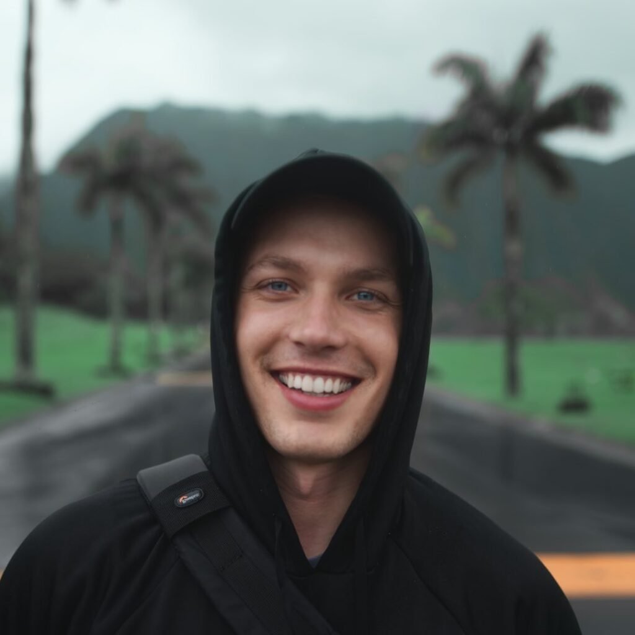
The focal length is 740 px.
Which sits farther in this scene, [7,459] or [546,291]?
[546,291]

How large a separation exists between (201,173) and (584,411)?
19415 millimetres

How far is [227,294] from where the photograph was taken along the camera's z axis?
148cm

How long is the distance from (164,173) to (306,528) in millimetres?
29879

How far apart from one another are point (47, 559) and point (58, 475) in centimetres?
777

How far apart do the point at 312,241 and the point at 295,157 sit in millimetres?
164

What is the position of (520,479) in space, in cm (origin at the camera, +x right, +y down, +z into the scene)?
(246, 196, 895)

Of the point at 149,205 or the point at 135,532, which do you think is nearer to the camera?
the point at 135,532

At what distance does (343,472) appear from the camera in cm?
151

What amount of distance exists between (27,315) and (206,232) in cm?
1514

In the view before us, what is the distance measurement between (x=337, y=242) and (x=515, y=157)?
1945cm

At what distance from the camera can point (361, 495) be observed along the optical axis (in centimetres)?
142

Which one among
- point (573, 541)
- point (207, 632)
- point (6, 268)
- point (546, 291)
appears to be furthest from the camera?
point (546, 291)

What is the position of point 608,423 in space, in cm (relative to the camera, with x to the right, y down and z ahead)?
(559, 204, 1419)

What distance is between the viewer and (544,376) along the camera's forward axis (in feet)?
94.8

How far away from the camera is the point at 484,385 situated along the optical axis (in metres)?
24.7

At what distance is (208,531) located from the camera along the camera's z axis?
1366mm

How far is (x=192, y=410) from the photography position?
15219mm

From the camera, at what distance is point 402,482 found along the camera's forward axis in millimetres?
1462

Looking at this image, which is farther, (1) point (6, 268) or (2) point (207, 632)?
(1) point (6, 268)

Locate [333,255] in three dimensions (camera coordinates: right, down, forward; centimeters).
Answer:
(3, -12, 144)

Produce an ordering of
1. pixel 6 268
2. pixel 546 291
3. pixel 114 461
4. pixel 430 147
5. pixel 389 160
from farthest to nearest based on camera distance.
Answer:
pixel 546 291
pixel 6 268
pixel 389 160
pixel 430 147
pixel 114 461

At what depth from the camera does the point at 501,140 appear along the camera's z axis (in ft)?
64.8
